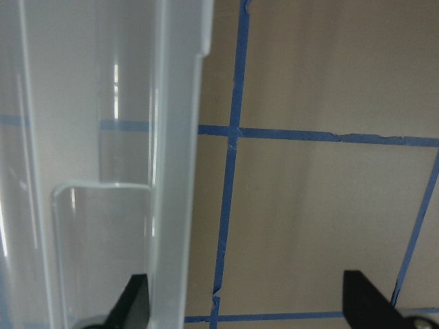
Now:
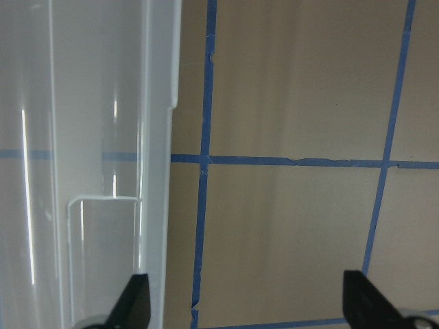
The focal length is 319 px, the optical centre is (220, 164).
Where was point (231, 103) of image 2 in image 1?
[268, 64]
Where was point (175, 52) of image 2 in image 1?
out of view
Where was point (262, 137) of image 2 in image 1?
[302, 107]
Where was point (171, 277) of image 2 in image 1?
[191, 261]
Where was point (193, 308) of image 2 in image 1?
[214, 294]
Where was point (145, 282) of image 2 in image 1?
on the gripper
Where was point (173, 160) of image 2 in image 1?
[197, 132]
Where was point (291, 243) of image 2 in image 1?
[326, 230]
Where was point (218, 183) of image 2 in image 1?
[248, 160]
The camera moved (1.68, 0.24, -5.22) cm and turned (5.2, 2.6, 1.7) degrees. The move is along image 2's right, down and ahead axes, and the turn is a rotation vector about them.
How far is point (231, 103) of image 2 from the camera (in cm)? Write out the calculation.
In image 1: (268, 64)
Lens distortion: small
Without the rotation = (268, 64) rotated by (-5.2, -2.6, -1.7) degrees = (250, 94)
Disparity in x = 250 - 231 = 19 px
Pixels from centre = 250 - 220 = 30 px
Depth = (focal length · move right - pixels from centre · move ahead) / disparity = (319 · 1.68 - 30 · (-5.22)) / 19 = (535.92 - (-156.6)) / 19 = 692.52 / 19 = 36.4 cm
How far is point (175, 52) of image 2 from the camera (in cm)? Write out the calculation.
In image 1: out of view, so can't triangulate
Estimated depth ≈ 34.1 cm
